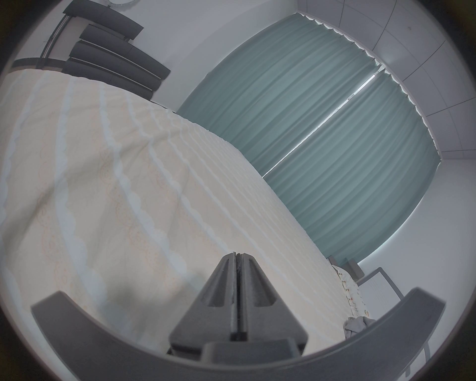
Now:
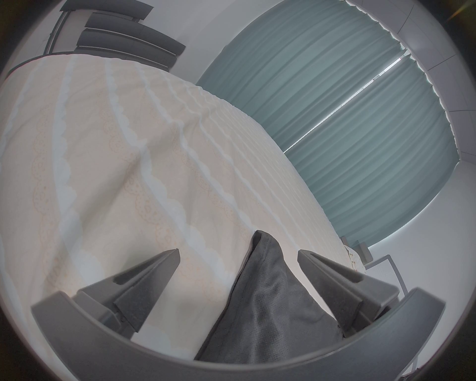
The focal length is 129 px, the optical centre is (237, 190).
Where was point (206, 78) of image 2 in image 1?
[188, 104]
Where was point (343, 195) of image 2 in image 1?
[326, 215]
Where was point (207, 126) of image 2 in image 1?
[160, 150]
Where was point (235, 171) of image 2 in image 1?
[181, 201]
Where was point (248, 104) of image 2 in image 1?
[229, 129]
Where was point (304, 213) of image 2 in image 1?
[281, 241]
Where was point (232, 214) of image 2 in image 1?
[158, 258]
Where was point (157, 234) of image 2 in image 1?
[57, 271]
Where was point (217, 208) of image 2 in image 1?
[134, 250]
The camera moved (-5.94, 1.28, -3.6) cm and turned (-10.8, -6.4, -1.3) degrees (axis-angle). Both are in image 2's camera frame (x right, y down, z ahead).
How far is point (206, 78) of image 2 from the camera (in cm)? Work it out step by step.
In image 1: (188, 104)
Lens distortion: too large to triangulate
Depth ≈ 148.8 cm
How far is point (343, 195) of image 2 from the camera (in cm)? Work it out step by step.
In image 1: (326, 215)
Lens distortion: too large to triangulate
Depth ≈ 119.5 cm
